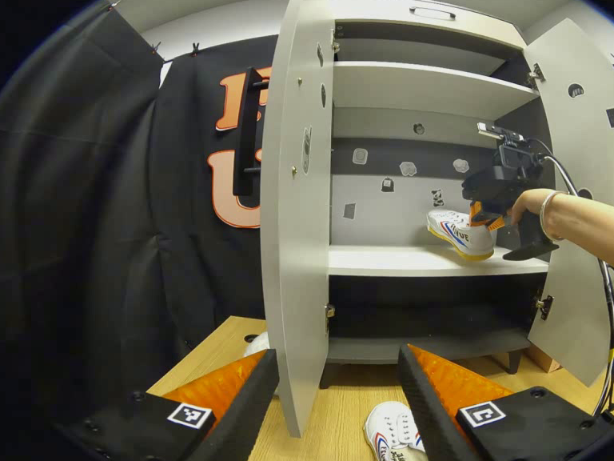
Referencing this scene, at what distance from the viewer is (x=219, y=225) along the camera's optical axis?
102.1cm

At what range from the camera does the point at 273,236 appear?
0.591ft

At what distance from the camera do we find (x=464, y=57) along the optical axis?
18.87 inches

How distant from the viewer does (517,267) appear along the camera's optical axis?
0.361 m

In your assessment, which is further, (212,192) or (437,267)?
(212,192)

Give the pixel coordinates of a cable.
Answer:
(609, 328)

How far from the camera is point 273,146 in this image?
6.80 inches

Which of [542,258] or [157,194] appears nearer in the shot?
[542,258]

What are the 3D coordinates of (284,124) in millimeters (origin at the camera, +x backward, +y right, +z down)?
(-178, -19, -90)

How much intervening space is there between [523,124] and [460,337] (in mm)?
631

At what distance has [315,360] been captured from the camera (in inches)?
12.49

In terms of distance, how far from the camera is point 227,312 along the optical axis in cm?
107.5

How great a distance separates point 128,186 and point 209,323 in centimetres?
77.9

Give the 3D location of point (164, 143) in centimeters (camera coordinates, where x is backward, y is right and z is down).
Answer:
(-97.0, -65.8, -44.0)

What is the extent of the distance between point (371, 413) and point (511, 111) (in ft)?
3.009

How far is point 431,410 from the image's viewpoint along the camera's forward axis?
70mm

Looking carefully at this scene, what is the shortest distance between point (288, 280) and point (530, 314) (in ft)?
1.911

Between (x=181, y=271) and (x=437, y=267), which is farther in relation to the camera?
(x=181, y=271)
